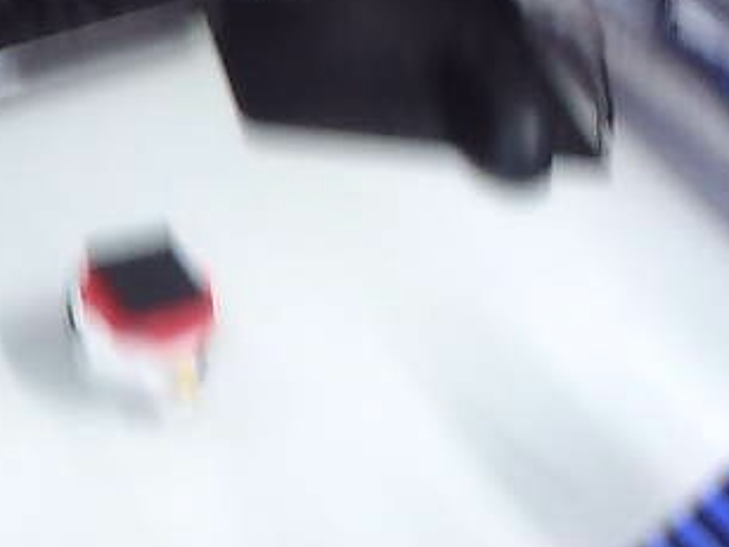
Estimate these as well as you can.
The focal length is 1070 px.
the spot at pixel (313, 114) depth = 0.587 m
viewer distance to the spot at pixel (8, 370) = 0.390 m
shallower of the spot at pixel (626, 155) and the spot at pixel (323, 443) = The spot at pixel (323, 443)
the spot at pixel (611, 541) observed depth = 0.464 m
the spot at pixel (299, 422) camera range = 0.433 m
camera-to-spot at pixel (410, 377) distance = 0.479 m
